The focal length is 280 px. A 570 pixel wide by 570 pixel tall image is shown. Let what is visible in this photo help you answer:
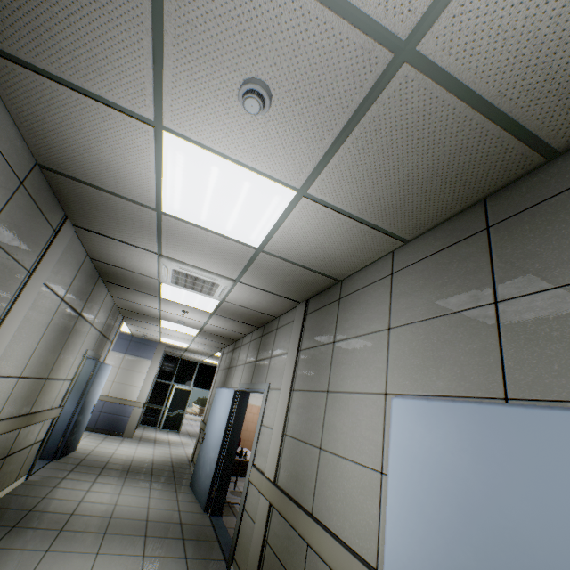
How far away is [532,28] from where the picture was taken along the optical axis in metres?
1.05

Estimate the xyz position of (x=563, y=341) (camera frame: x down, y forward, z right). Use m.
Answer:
(0.24, 1.20, 1.17)

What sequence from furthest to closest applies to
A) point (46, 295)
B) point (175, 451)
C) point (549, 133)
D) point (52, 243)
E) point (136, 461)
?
point (175, 451) > point (136, 461) > point (46, 295) > point (52, 243) > point (549, 133)

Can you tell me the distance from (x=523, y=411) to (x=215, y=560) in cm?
428

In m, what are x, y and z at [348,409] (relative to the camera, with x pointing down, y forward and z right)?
(1.03, 2.37, 0.53)

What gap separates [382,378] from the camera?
2.12 m

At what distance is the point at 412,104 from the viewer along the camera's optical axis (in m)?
1.37

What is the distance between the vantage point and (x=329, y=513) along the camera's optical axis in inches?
85.1

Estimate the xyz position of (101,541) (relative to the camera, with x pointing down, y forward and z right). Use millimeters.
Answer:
(3122, 3475, -2242)

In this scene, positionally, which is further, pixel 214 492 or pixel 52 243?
pixel 214 492

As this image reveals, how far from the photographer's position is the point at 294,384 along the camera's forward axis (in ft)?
11.4

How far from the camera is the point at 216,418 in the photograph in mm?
6082

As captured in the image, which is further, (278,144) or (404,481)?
(278,144)

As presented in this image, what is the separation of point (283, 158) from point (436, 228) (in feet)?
4.05

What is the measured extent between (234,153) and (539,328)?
1.90m

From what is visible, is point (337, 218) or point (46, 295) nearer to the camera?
point (337, 218)

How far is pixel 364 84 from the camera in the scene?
1.33 m

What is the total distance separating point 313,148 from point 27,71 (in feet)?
5.49

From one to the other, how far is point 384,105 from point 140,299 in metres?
5.59

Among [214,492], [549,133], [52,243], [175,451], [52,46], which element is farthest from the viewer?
[175,451]

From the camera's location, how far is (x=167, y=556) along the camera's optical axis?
3.46 metres

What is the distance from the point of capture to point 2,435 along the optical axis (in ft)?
11.3

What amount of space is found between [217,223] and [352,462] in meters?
2.26
